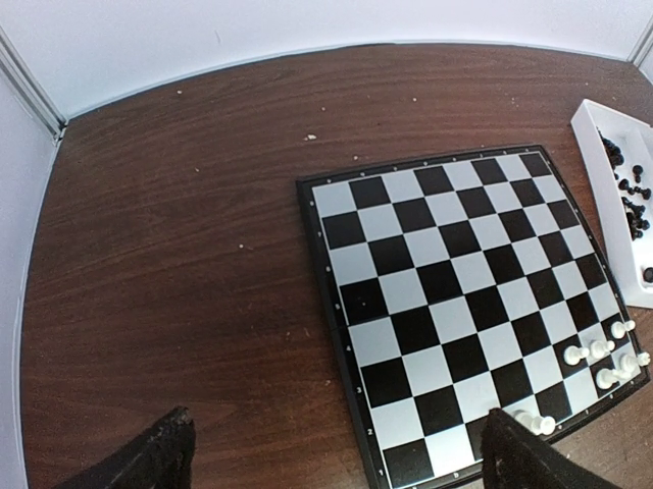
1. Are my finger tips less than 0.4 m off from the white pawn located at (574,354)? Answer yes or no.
yes
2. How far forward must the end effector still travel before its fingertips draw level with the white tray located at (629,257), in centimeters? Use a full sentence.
Depth-wise, along the approach, the white tray located at (629,257) lies in front of the fingers by 16.8 cm.
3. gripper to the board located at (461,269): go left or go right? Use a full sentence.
Relative to my fingers, the board located at (461,269) is on my right.
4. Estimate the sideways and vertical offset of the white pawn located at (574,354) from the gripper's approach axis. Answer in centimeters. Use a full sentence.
To line the gripper up with the white pawn located at (574,354) in its own frame, it should move 19.8 cm to the right and 8.5 cm down.
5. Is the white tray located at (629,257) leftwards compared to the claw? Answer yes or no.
no
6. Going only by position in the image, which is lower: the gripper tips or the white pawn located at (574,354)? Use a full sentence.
In the image, the gripper tips appear lower than the white pawn located at (574,354).
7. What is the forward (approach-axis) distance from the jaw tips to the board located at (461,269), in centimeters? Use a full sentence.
Looking down the gripper's axis, the fingertips are behind the board located at (461,269) by 17.9 cm.
